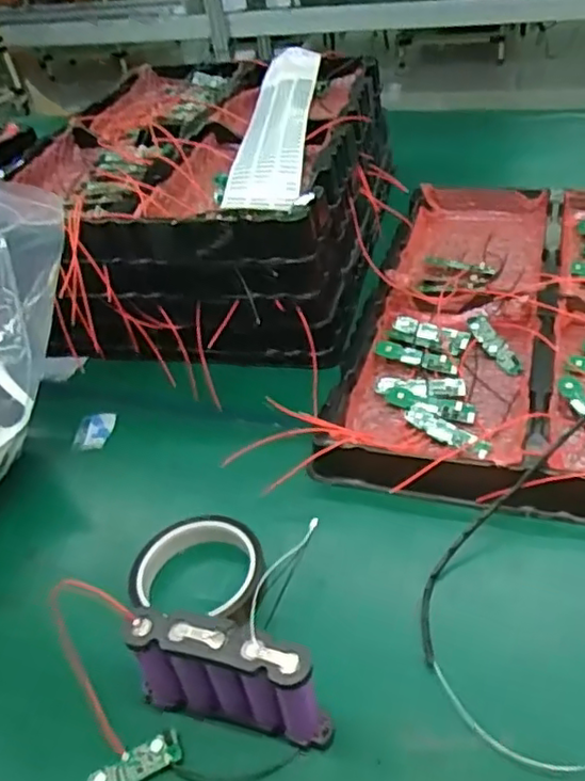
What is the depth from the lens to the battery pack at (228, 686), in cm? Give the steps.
Opposite edges: (126, 646), (316, 697)
Actual size across the line of sight ~ 11.1 cm
Apparent size = sqrt((316 - 126)**2 + (697 - 646)**2) = 197 px
Focal length ~ 680 px
Depth = focal length * actual size / apparent size = 680 * 11.1 / 197 = 38.3 cm
